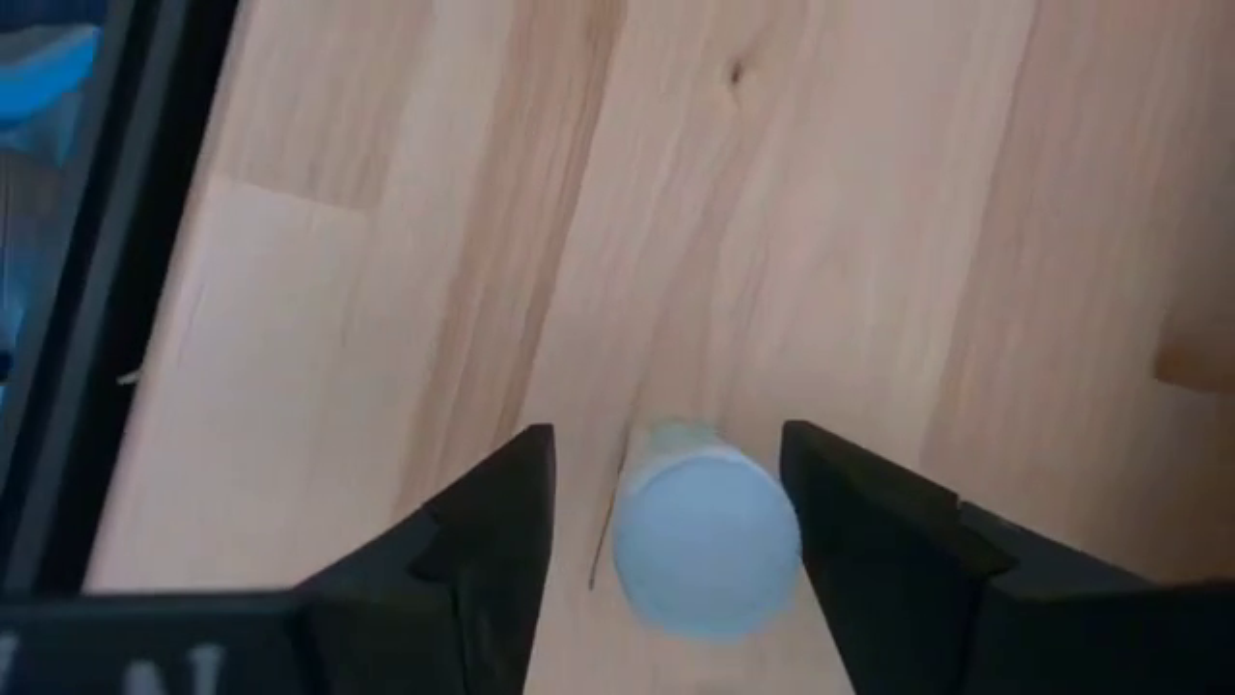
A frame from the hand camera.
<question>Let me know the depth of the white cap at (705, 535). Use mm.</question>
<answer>87 mm, roughly.</answer>
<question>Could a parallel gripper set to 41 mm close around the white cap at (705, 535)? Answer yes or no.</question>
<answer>Yes.</answer>
